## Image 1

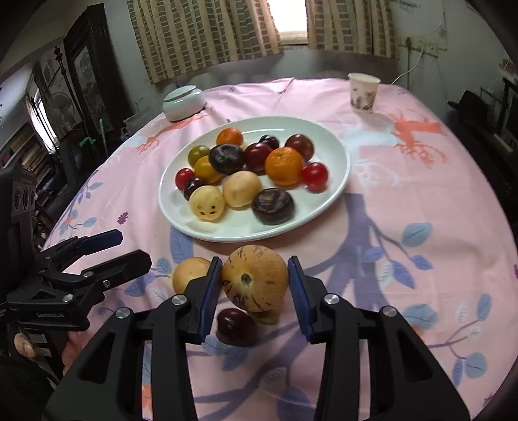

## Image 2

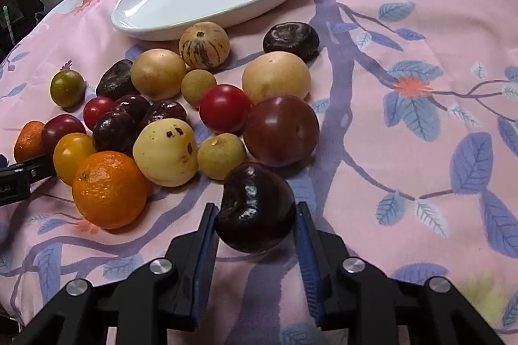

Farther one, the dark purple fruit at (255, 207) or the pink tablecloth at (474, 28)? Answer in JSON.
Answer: {"result": "pink tablecloth"}
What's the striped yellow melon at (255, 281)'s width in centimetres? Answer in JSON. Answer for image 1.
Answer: {"result_cm": 4.2}
